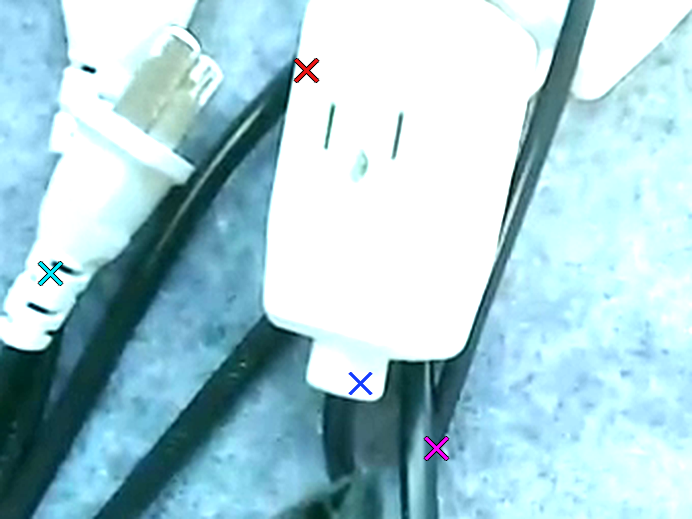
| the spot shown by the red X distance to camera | 13 centimetres. |
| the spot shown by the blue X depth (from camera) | 13 centimetres. |
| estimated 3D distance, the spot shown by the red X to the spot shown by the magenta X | 6 centimetres. |
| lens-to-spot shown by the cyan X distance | 14 centimetres. |
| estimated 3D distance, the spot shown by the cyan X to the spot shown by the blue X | 5 centimetres. |
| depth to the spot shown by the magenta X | 13 centimetres. |
